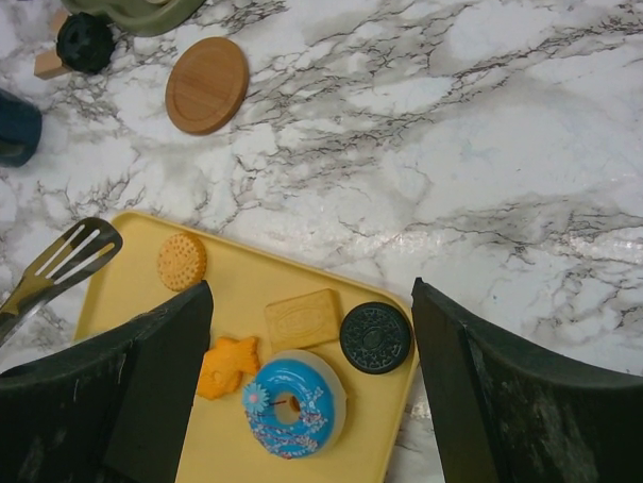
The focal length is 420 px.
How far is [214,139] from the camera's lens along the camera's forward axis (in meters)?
0.366

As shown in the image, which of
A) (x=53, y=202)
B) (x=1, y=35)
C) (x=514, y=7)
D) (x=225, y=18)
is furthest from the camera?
(x=1, y=35)

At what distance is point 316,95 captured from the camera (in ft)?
1.072

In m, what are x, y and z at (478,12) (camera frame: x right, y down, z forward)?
(0.107, -0.157, 0.280)

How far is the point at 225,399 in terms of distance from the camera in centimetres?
32.1

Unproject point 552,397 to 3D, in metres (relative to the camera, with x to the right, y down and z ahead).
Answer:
(0.032, 0.022, 0.057)

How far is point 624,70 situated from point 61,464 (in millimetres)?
309

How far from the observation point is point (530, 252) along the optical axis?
246 millimetres

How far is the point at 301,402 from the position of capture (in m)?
0.260

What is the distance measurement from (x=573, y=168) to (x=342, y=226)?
0.150 meters

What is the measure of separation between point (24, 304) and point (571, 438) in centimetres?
27.2

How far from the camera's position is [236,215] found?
0.344m

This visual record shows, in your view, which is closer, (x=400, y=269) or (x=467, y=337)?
(x=467, y=337)

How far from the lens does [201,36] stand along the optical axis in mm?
391

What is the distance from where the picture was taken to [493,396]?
78 mm

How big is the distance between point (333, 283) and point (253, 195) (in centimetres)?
10.4

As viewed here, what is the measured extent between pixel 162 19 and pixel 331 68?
0.193 m

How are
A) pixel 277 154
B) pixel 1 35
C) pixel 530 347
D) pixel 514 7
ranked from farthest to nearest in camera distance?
pixel 1 35
pixel 277 154
pixel 514 7
pixel 530 347

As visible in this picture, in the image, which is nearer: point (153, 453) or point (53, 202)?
point (153, 453)

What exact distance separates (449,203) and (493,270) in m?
0.051

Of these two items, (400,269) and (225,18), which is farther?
(225,18)

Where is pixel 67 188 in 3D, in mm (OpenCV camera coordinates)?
(-272, -56, 446)

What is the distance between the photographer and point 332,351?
287 millimetres
